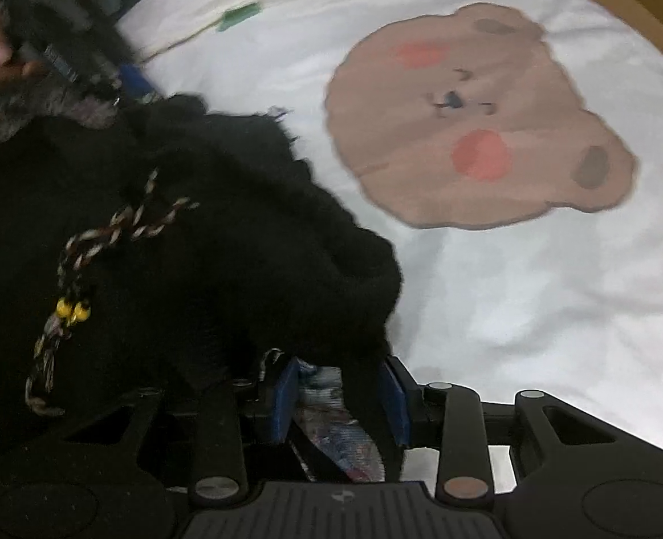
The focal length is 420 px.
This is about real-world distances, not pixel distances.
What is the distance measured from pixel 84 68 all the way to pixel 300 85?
157 mm

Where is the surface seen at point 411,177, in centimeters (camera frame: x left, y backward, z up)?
(-4.6, -24.0, 5.4)

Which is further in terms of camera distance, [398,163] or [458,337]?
[398,163]

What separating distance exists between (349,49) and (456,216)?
0.561ft

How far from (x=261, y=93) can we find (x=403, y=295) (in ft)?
0.635

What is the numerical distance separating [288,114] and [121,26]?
0.957ft

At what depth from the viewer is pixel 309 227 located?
165 mm

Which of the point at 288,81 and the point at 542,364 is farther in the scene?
the point at 288,81

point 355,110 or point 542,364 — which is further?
point 355,110

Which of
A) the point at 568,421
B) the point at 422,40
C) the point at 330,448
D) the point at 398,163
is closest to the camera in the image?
the point at 568,421

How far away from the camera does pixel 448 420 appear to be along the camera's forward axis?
0.078 meters

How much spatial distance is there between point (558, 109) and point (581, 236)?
0.096m

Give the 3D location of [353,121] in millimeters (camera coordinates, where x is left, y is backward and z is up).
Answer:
(-14, -268, 98)

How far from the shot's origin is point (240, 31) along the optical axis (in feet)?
1.142

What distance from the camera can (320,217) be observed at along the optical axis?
0.166 metres

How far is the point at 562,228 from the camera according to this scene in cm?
20.8

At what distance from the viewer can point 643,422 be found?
0.157m

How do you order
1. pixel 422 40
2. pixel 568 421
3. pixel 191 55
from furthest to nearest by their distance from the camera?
pixel 191 55 > pixel 422 40 > pixel 568 421

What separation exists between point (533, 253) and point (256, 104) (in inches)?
8.60

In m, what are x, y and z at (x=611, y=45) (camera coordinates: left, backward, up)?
(-0.229, -0.257, 0.186)

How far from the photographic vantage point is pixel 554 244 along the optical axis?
0.206m

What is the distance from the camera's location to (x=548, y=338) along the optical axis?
187mm

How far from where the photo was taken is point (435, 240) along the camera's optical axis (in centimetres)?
22.1
